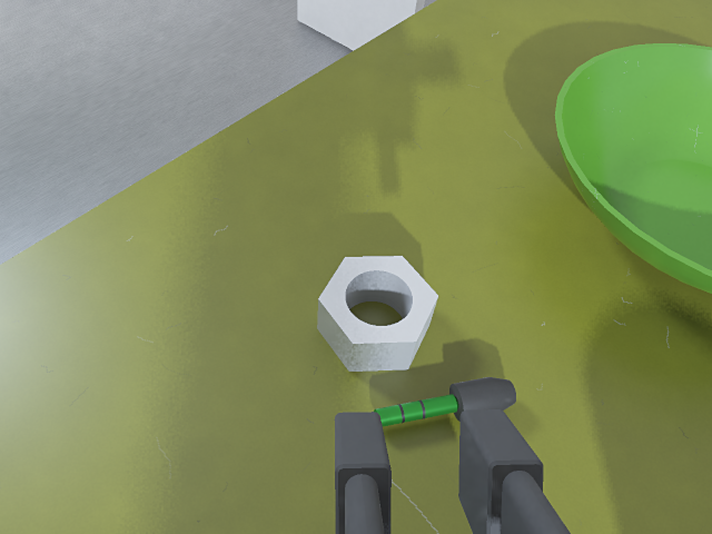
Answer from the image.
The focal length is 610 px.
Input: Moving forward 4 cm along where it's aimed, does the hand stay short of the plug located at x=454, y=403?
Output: Yes.
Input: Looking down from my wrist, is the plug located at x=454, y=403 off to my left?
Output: No.
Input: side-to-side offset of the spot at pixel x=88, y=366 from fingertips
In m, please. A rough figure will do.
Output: 0.11 m left.
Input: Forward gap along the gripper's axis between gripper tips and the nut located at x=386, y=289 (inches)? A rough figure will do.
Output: 5 in.
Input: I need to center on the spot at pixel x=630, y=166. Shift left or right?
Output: Right.
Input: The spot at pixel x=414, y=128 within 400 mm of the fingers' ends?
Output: Yes.
